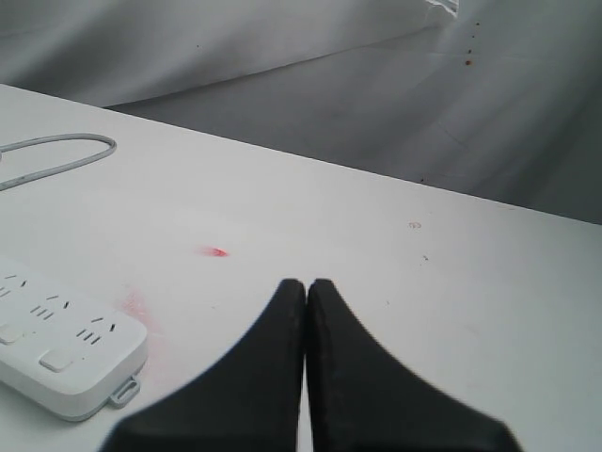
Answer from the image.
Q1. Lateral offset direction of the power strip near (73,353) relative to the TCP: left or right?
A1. Left.

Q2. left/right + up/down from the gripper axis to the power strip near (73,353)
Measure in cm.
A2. 13cm left / 10cm down.

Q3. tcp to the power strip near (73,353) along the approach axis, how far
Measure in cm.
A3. 13cm.

